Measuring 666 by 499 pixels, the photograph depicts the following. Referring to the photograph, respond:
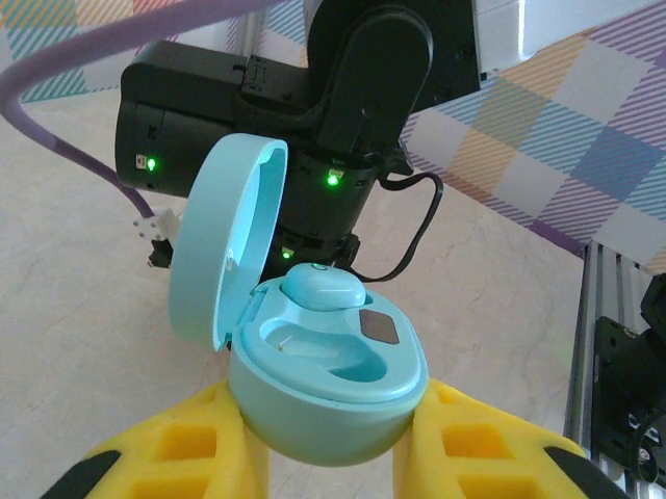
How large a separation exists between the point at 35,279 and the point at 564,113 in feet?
2.298

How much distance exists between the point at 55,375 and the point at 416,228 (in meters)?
0.424

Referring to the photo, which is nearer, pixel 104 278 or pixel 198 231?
pixel 198 231

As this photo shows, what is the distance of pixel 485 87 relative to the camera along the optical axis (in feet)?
2.141

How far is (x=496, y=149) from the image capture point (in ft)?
2.245

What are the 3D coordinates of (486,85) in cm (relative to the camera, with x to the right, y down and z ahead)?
(25.5, -26.5, 65.0)

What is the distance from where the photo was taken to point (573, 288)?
54.6 cm

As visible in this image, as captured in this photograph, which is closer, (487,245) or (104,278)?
(104,278)

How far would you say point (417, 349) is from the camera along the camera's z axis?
0.086 meters

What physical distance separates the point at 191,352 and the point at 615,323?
49.3 cm

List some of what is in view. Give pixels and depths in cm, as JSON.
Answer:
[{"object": "lid", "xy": [224, 244], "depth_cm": 6.5}, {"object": "seated earbud", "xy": [326, 286], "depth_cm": 9.6}]

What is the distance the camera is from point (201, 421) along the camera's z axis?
0.067m

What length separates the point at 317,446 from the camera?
0.221ft

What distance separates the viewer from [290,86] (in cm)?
18.7

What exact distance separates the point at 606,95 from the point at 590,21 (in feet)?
1.731

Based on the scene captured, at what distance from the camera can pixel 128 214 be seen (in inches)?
16.32

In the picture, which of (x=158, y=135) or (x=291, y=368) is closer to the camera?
(x=291, y=368)

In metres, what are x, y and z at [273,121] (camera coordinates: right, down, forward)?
(-0.024, -0.057, 0.179)
